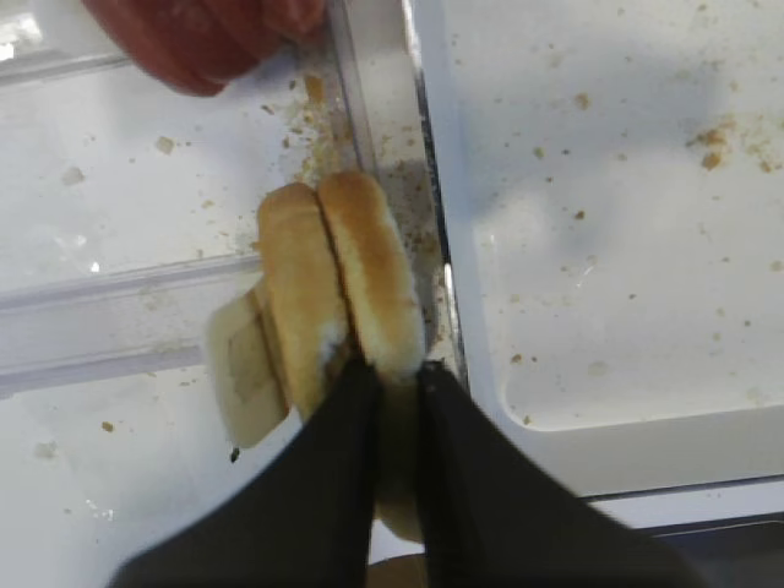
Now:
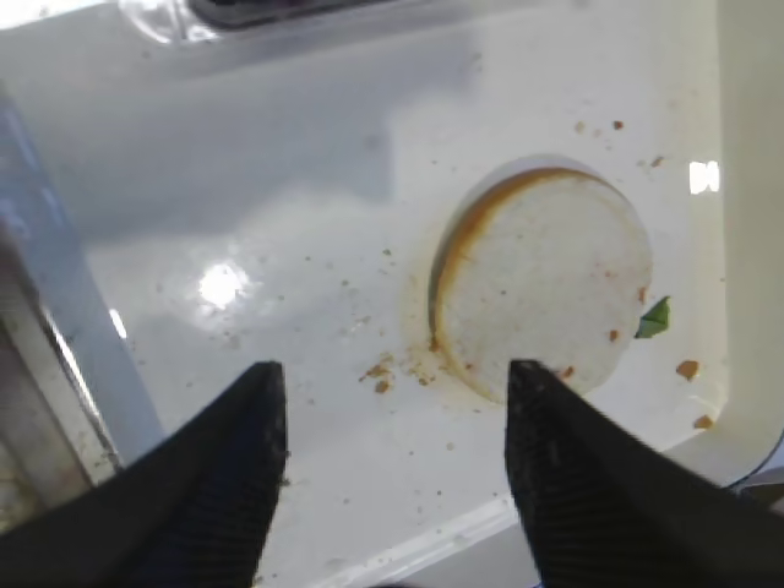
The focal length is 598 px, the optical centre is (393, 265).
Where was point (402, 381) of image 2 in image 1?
[740, 160]
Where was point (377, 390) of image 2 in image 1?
[707, 164]
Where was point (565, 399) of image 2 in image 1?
on the gripper
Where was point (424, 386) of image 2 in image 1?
[767, 174]
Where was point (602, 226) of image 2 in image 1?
out of view
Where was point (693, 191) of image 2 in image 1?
out of view
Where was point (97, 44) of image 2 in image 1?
out of view
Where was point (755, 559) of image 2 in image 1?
on the gripper
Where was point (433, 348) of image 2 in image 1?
out of view
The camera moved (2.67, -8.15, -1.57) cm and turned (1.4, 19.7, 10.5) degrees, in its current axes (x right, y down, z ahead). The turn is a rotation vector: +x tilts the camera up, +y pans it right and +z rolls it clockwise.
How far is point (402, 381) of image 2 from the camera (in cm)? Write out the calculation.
Same point in image 1: (740, 160)
Lens distortion: small
Corrected for the turn = (740, 160) rotated by (-1.4, -19.7, -10.5) degrees = (483, 150)
Shift in y = 150 - 381 = -231 px
Pixels from centre = 150 - 265 = -115 px
Depth = (focal length * move down - pixels from centre * move ahead) / shift = (598 * (-8.15) - (-115) * (-1.57)) / (-231) = (-4873.7 - 180.55) / (-231) = -5054.25 / (-231) = 21.9 cm
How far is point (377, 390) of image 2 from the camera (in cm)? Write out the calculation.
Same point in image 1: (707, 164)
Lens distortion: small
Corrected for the turn = (707, 164) rotated by (-1.4, -19.7, -10.5) degrees = (458, 156)
Shift in y = 156 - 390 = -234 px
Pixels from centre = 156 - 265 = -109 px
Depth = (focal length * move down - pixels from centre * move ahead) / shift = (598 * (-8.15) - (-109) * (-1.57)) / (-234) = (-4873.7 - 171.13) / (-234) = -5044.83 / (-234) = 21.6 cm
